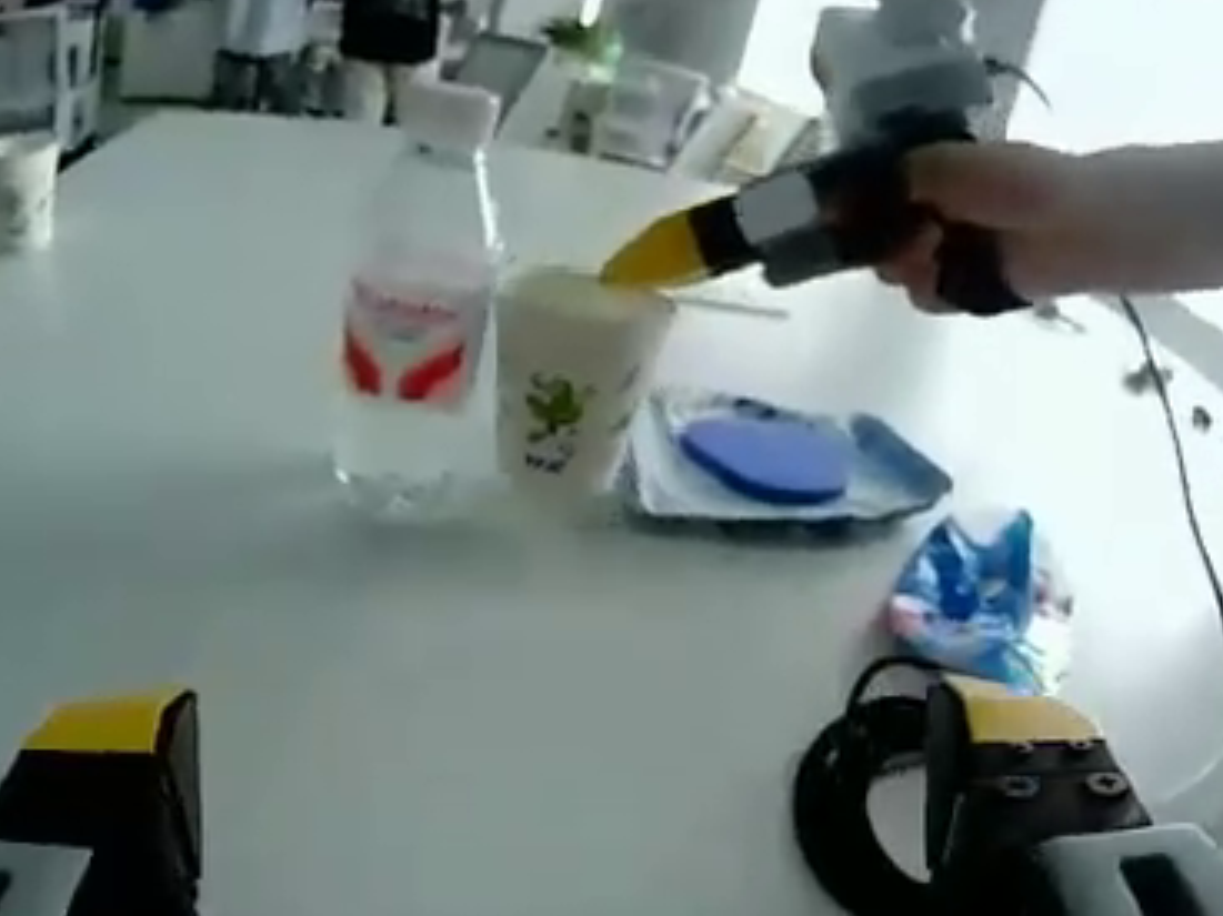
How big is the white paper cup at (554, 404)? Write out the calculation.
Physical size: about 9.3 cm
Edge pixels: (529, 487), (593, 277)
Size in the image = sqrt((593 - 529)^2 + (487 - 277)^2) = 220 px
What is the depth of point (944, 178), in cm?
23.0
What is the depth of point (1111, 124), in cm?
185.1
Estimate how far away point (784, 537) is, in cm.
34.6
